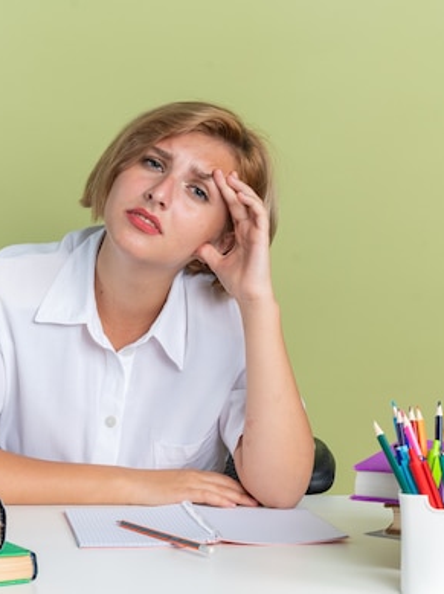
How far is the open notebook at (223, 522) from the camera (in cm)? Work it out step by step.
Edge pixels: (68, 526), (329, 522)
Real span across the view ≈ 35.8 cm
Apparent span = √((329 − 68)² + (526 − 522)²) = 261 px
Focal length ≈ 1150 px
Distance = focal length × real span / apparent span = 1150 × 35.8 / 261 = 157.7 cm
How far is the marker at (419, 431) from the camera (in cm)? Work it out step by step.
Edge pixels: (416, 406), (425, 455)
Real span across the view ≈ 5.7 cm
Apparent span = √((425 − 416)² + (455 − 406)²) = 50 px
Distance = focal length × real span / apparent span = 1150 × 5.7 / 50 = 131.1 cm
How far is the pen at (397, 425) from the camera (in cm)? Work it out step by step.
Edge pixels: (394, 400), (401, 445)
Real span across the view ≈ 5.3 cm
Apparent span = √((401 − 394)² + (445 − 400)²) = 46 px
Distance = focal length × real span / apparent span = 1150 × 5.3 / 46 = 132.5 cm
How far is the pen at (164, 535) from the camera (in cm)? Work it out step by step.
Edge pixels: (117, 523), (211, 551)
Real span across the view ≈ 12.3 cm
Apparent span = √((211 − 117)² + (551 − 523)²) = 98 px
Distance = focal length × real span / apparent span = 1150 × 12.3 / 98 = 144.3 cm
